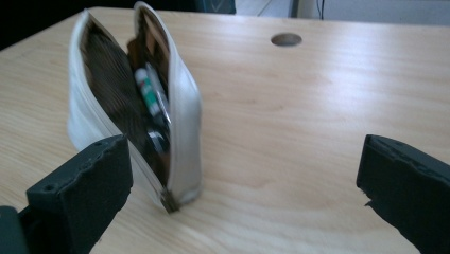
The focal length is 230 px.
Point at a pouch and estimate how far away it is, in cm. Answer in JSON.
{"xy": [180, 122], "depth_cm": 14.2}
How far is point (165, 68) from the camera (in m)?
0.21
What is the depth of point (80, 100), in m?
0.13
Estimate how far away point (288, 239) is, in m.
0.17
